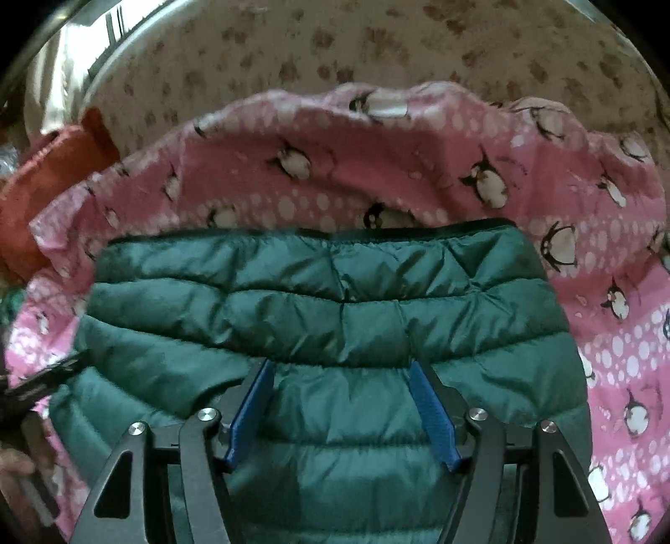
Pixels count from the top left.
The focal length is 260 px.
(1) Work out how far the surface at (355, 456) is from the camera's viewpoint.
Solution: 8.7cm or so.
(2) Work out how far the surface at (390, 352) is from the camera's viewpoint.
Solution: 12.4cm or so.
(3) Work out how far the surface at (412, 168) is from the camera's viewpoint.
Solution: 20.1cm or so.
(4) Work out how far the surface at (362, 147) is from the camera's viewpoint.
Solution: 19.8cm or so.
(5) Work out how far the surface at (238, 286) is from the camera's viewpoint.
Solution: 14.4cm or so.
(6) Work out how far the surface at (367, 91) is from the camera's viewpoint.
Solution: 17.5cm or so.
